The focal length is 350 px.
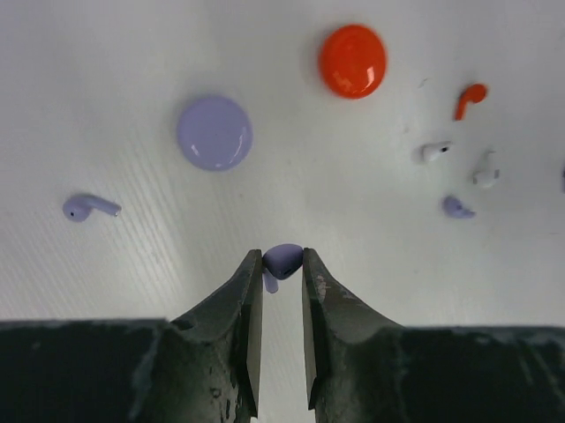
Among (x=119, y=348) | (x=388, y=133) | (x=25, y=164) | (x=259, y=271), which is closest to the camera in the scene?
(x=119, y=348)

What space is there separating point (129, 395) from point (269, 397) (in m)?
0.304

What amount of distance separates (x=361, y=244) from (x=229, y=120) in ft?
0.476

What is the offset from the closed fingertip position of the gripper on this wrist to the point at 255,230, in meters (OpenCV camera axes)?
(-0.022, -0.004, 0.110)

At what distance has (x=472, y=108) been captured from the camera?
11.12 inches

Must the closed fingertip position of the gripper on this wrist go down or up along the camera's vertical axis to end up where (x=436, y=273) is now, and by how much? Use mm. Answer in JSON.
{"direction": "down", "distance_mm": 38}

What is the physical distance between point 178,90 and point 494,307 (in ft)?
1.141

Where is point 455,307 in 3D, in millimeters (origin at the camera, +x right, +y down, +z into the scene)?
(161, 93, 327)

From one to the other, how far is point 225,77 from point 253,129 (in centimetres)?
3.9

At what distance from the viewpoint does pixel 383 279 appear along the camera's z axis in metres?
0.298

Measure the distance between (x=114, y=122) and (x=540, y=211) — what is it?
1.226 feet

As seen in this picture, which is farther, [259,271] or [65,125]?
[65,125]

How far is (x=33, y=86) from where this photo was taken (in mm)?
204

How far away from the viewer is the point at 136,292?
24.7 centimetres

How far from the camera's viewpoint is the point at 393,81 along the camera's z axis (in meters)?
0.260

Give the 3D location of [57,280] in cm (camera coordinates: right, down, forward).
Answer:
(-15.7, 4.8, 23.2)

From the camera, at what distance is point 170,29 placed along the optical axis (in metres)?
0.216

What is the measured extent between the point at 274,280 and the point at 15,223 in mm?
184

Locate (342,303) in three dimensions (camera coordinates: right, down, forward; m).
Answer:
(0.014, 0.024, 0.088)

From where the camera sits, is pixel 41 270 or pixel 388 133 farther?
pixel 388 133

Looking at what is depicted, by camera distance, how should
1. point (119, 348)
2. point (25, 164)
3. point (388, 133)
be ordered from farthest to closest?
point (388, 133), point (25, 164), point (119, 348)

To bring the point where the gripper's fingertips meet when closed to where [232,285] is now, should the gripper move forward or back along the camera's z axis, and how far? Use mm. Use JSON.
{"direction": "back", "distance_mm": 48}

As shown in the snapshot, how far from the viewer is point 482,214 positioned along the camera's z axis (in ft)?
1.015

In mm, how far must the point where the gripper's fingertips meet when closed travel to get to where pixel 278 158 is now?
117

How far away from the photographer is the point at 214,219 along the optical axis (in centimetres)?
24.9

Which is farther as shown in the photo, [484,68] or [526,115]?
[526,115]

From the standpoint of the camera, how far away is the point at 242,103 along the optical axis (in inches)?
9.31
